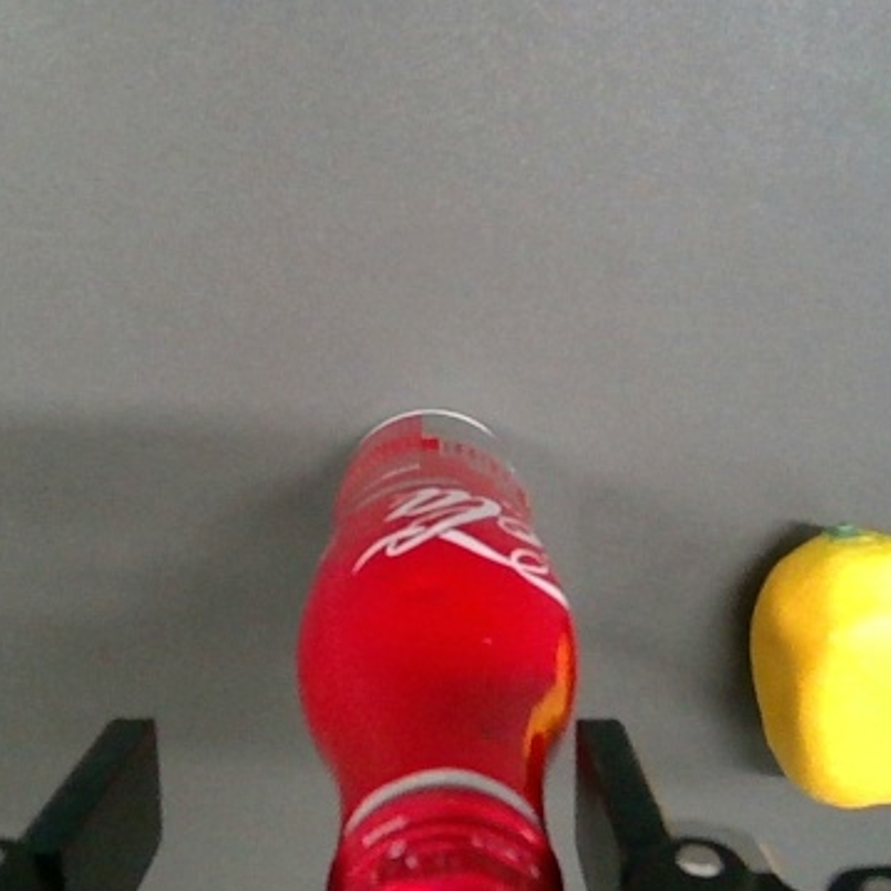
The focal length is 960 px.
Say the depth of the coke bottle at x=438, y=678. 0.143 m
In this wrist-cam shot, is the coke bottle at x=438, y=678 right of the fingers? yes
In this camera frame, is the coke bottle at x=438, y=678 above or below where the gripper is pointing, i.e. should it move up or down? up
